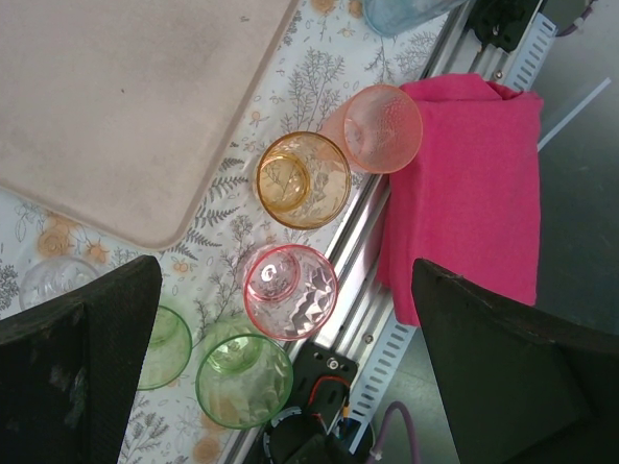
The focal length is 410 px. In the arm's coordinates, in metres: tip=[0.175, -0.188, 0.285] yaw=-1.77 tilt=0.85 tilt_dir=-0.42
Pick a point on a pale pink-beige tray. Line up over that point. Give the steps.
Pale pink-beige tray: pixel (109, 79)
Going straight down, the gripper lands at: (224, 221)
Error right in the picture ≈ -0.107 m
Error up in the picture ≈ 0.137 m
Picture right, in the arm's axes = (cos(yaw), sin(yaw)) = (cos(-1.77), sin(-1.77)) = (-0.198, -0.980)
Picture up, in the arm's axes = (-sin(yaw), cos(yaw)) = (0.980, -0.198)
Move = error right × picture right + error up × picture up = -0.107 × (-0.198, -0.980) + 0.137 × (0.980, -0.198) = (0.155, 0.078) m
Goal = tip + move = (0.175, -0.188) + (0.155, 0.078) = (0.330, -0.110) m
Length of the move = √(0.155² + 0.078²) = 0.174 m
Lined up to begin with (within 0.02 m)? 0.174 ≥ 0.02, so no
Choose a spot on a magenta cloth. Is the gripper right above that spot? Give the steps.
Magenta cloth: pixel (473, 182)
Going straight down, the gripper lands at: (224, 221)
Error right in the picture ≈ 0.259 m
Error up in the picture ≈ 0.039 m
Picture right, in the arm's axes = (cos(yaw), sin(yaw)) = (cos(-1.77), sin(-1.77)) = (-0.198, -0.980)
Picture up, in the arm's axes = (-sin(yaw), cos(yaw)) = (0.980, -0.198)
Move = error right × picture right + error up × picture up = 0.259 × (-0.198, -0.980) + 0.039 × (0.980, -0.198) = (-0.013, -0.262) m
Goal = tip + move = (0.175, -0.188) + (-0.013, -0.262) = (0.162, -0.450) m
Length of the move = √((-0.013)² + (-0.262)²) = 0.262 m
Lined up (within 0.02 m)? 0.262 ≥ 0.02, so no
